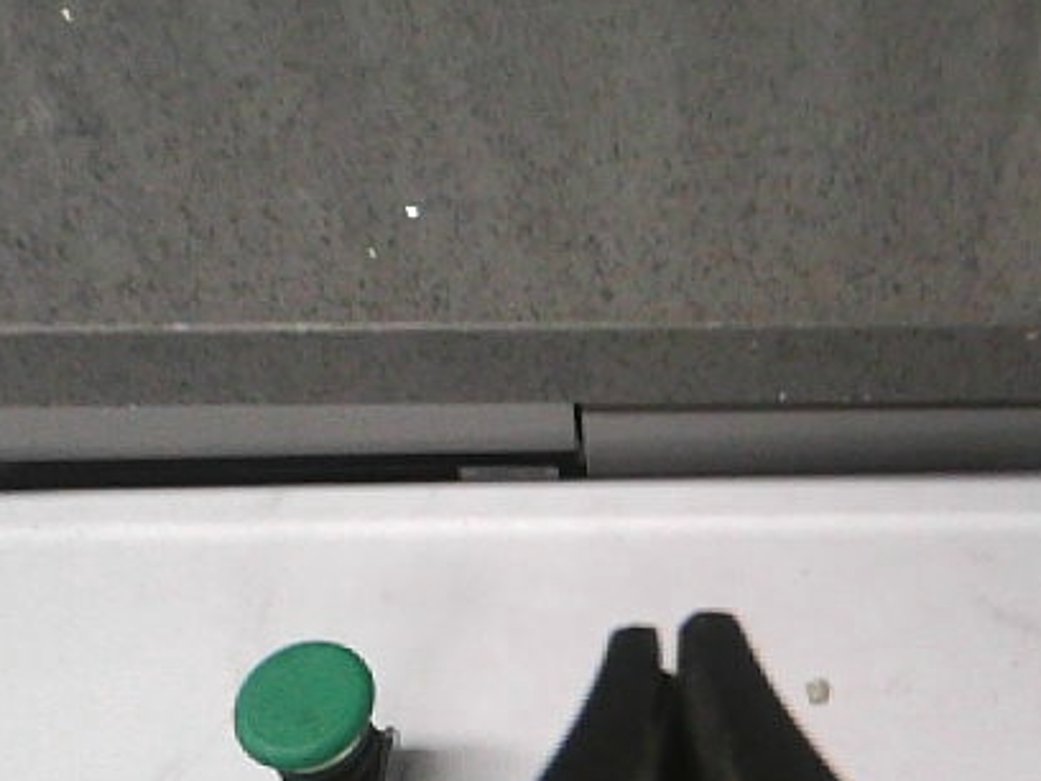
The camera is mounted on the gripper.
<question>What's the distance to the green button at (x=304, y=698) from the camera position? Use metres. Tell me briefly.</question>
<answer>From where the picture was taken, the green button at (x=304, y=698) is about 0.352 meters away.</answer>
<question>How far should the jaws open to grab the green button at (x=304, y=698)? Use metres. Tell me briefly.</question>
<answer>The green button at (x=304, y=698) has a width of 0.037 meters.</answer>
